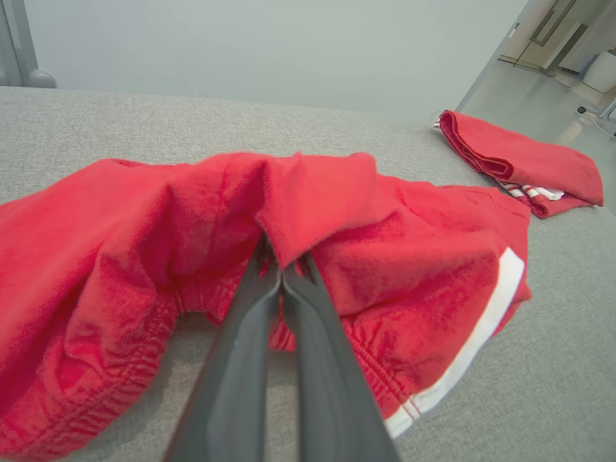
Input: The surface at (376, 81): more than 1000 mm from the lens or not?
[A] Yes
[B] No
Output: B
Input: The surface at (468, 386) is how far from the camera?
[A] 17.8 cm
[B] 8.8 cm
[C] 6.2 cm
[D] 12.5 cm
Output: A
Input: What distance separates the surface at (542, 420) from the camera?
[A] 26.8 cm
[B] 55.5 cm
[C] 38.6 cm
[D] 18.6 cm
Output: D
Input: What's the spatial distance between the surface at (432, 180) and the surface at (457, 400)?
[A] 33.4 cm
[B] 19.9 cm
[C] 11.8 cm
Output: B
